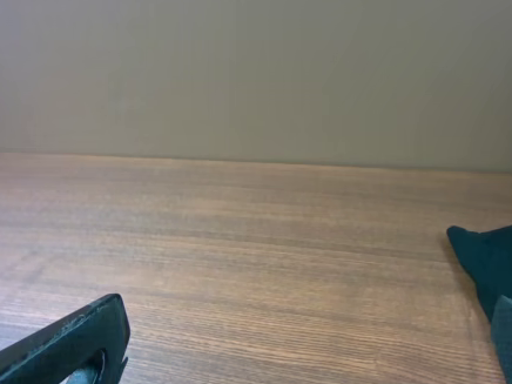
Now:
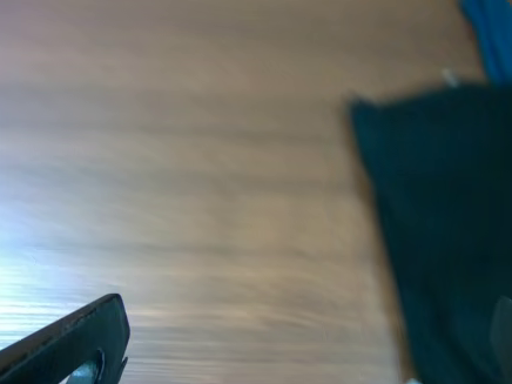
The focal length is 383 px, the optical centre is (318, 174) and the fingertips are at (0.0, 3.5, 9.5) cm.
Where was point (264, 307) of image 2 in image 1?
[386, 363]
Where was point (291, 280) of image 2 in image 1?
[409, 347]
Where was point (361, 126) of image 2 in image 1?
[459, 243]
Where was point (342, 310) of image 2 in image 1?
[456, 374]
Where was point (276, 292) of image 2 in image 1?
[397, 355]
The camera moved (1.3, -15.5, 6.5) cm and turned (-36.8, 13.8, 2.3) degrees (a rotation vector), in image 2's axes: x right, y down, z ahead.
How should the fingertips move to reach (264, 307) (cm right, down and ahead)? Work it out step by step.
In image 1: (386, 363)
Lens distortion: small
Corrected for the turn = (386, 363) rotated by (36.8, -13.8, -2.3) degrees = (290, 100)
Disparity in y = 100 - 307 = -207 px
Pixels from centre = 100 - 174 = -74 px
Depth = (focal length * move down - pixels from centre * move ahead) / disparity = (383 * (-15.5) - (-74) * 6.5) / (-207) = (-5936.5 - (-481)) / (-207) = -5455.5 / (-207) = 26.4 cm
Right of the camera = (x - centre x) * depth / focal length = (264 - 318) * 26.4 / 383 = -3.7 cm
Down from the camera = (y - centre y) * depth / focal length = (307 - 174) * 26.4 / 383 = 9.2 cm
From the fingertips = (right, down, depth) - fingertips = (-3.7, 9.2, 26.4) - (0.0, 3.5, 9.5) = (-3.7, 5.7, 16.9) cm
If I closed now, would that point be between the fingertips? no
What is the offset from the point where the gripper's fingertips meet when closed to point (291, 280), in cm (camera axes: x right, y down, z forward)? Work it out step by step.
In image 1: (409, 347)
Lens distortion: small
Corrected for the turn = (409, 347) rotated by (36.8, -13.8, -2.3) degrees = (311, 85)
Disparity in y = 85 - 280 = -195 px
Pixels from centre = 85 - 174 = -89 px
Depth = (focal length * move down - pixels from centre * move ahead) / disparity = (383 * (-15.5) - (-89) * 6.5) / (-195) = (-5936.5 - (-578.5)) / (-195) = -5358 / (-195) = 27.5 cm
Right of the camera = (x - centre x) * depth / focal length = (291 - 318) * 27.5 / 383 = -1.9 cm
Down from the camera = (y - centre y) * depth / focal length = (280 - 174) * 27.5 / 383 = 7.6 cm
From the fingertips = (right, down, depth) - fingertips = (-1.9, 7.6, 27.5) - (0.0, 3.5, 9.5) = (-1.9, 4.1, 18.0) cm
If I closed now, would that point be between the fingertips? no
